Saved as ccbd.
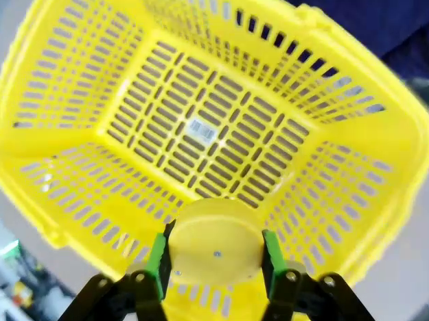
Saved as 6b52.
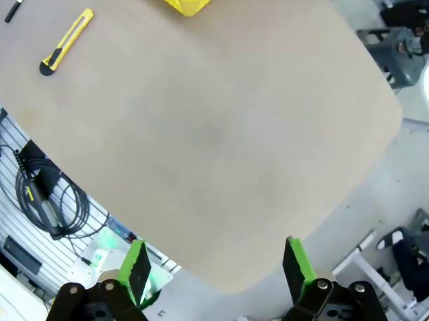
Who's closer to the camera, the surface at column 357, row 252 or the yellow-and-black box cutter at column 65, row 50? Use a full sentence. Measured from the camera, the closer of the surface at column 357, row 252 and the yellow-and-black box cutter at column 65, row 50 is the yellow-and-black box cutter at column 65, row 50.
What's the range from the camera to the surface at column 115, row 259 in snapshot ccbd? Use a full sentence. From the look of it, the surface at column 115, row 259 in snapshot ccbd is 19.4cm from the camera.
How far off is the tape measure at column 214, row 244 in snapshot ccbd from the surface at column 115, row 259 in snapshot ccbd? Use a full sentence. Taking depth into account, the surface at column 115, row 259 in snapshot ccbd and the tape measure at column 214, row 244 in snapshot ccbd are 11.9cm apart.
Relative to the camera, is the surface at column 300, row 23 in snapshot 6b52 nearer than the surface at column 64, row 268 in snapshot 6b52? yes
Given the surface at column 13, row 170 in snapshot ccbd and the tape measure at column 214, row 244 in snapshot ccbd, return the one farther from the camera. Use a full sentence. Of the surface at column 13, row 170 in snapshot ccbd and the tape measure at column 214, row 244 in snapshot ccbd, the one farther from the camera is the surface at column 13, row 170 in snapshot ccbd.
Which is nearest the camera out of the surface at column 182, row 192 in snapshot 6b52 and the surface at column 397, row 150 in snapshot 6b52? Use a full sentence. Between the surface at column 182, row 192 in snapshot 6b52 and the surface at column 397, row 150 in snapshot 6b52, the one more in the foreground is the surface at column 182, row 192 in snapshot 6b52.
